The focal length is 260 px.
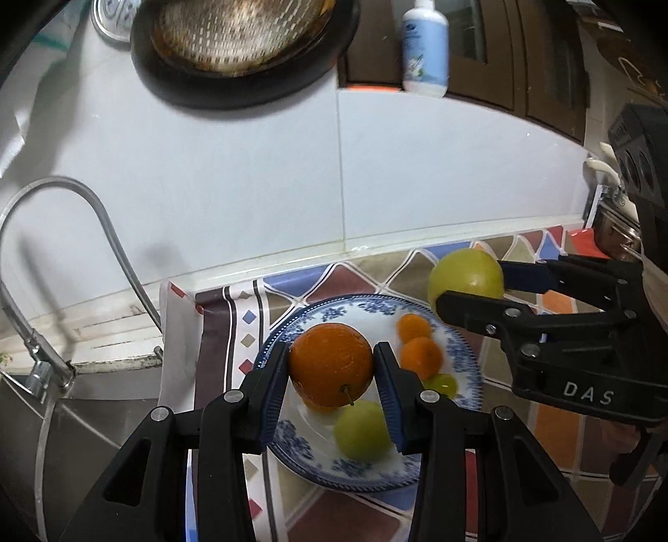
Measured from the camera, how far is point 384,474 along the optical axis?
5.87 inches

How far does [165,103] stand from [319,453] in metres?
0.350

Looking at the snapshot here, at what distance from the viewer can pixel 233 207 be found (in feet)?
0.853

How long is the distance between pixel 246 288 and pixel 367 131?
22.5 cm

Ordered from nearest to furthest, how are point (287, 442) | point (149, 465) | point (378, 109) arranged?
1. point (149, 465)
2. point (287, 442)
3. point (378, 109)

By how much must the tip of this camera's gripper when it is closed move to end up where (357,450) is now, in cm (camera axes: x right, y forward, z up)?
(1.8, 1.9, -8.1)

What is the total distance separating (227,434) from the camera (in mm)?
58

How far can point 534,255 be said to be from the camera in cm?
36.7

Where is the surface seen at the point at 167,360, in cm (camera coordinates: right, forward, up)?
(-15.1, 19.3, -7.1)

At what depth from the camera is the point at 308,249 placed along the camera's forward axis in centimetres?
31.7

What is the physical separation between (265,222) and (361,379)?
0.753 ft

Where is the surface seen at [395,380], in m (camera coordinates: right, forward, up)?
(0.024, 0.088, -0.036)

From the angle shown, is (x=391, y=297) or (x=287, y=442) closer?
(x=287, y=442)

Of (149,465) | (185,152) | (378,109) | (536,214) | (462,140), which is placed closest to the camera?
(149,465)

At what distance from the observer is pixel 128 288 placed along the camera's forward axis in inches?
10.74

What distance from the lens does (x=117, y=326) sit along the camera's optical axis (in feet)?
0.918

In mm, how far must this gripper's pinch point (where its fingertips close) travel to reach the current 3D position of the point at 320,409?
107

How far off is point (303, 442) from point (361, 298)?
6.98 inches

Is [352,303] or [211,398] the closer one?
[211,398]

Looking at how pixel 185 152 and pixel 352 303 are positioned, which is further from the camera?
pixel 352 303

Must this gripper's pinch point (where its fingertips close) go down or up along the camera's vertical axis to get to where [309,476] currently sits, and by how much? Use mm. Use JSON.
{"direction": "down", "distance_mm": 107}

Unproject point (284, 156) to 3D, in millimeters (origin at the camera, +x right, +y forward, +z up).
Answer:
(-49, 242, 132)

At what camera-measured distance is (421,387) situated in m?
0.083

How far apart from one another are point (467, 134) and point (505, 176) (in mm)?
117

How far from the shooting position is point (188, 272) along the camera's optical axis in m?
0.289

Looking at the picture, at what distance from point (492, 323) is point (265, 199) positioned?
0.809 feet

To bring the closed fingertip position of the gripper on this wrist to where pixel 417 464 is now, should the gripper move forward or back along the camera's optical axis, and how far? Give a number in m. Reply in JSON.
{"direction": "forward", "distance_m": 0.021}
